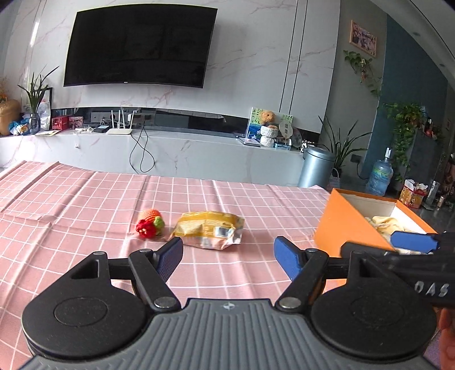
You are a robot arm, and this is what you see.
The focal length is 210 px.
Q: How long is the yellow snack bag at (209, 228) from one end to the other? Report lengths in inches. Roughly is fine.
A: 4 in.
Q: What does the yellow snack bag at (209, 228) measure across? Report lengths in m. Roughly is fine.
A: 0.06 m.
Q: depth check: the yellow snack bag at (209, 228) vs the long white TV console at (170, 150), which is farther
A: The long white TV console.
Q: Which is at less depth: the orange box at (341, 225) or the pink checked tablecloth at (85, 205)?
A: The orange box.
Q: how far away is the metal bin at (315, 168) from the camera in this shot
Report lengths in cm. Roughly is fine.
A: 152 cm.
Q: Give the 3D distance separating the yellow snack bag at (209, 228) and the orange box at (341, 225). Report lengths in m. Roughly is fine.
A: 0.22 m.
